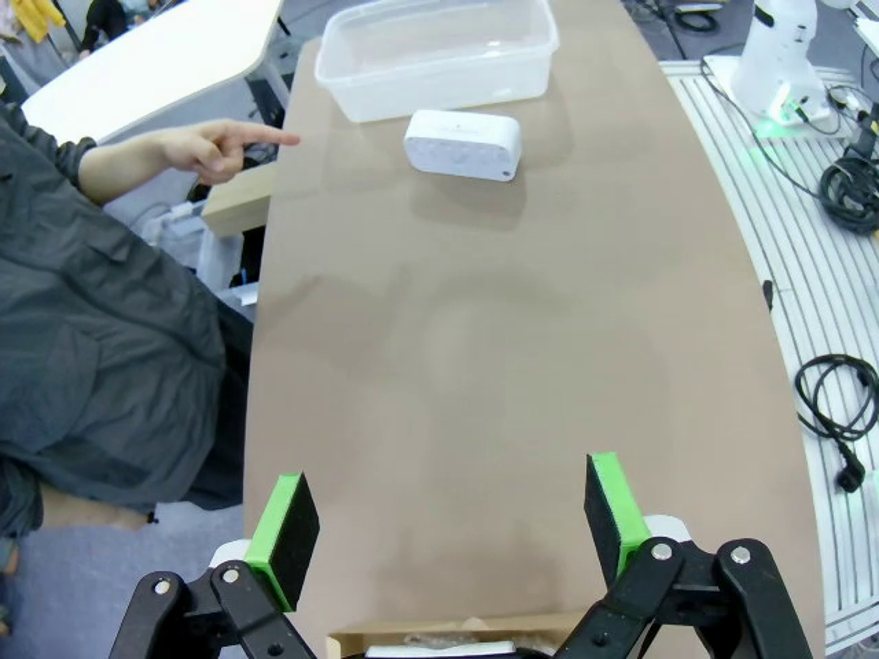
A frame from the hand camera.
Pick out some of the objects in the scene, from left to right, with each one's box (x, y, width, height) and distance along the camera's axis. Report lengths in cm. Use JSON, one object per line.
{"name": "white table", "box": [23, 0, 265, 143], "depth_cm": 93.0}
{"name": "wooden block", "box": [202, 162, 74, 76], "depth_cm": 158.0}
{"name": "clear plastic container", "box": [316, 0, 243, 122], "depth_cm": 73.8}
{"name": "cardboard box", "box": [326, 611, 259, 48], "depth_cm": 33.9}
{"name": "white speaker", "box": [404, 110, 118, 71], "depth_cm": 55.1}
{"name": "white table", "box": [662, 62, 217, 594], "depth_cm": 61.3}

